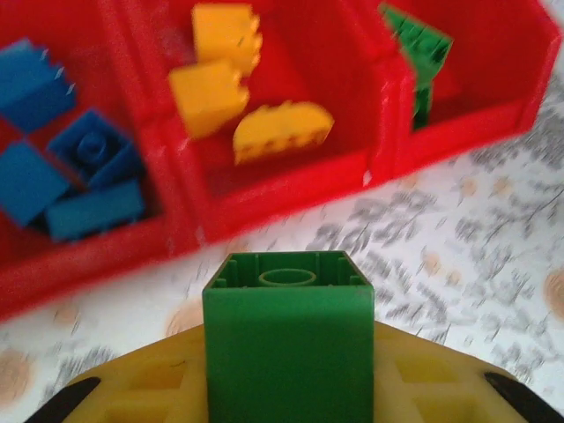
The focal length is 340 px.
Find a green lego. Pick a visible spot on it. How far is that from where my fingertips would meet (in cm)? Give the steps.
Where the fingertips would meet: at (291, 337), depth ≈ 9.4 cm
Green lego: at (288, 316), depth ≈ 6.5 cm
Forward = object depth - fingertip depth = 6.5 - 9.4 = -2.9 cm
Right of the fingertips ≈ -0.1 cm
Down from the fingertips ≈ -1.4 cm
Distance = sqrt(forward^2 + right^2 + down^2) = sqrt((-2.9)^2 + (-0.1)^2 + (-1.4)^2) = 3.2 cm
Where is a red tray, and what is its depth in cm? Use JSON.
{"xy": [330, 53], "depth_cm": 21.3}
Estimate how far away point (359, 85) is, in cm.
19.4
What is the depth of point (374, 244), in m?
0.24
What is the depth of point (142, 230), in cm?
17.3
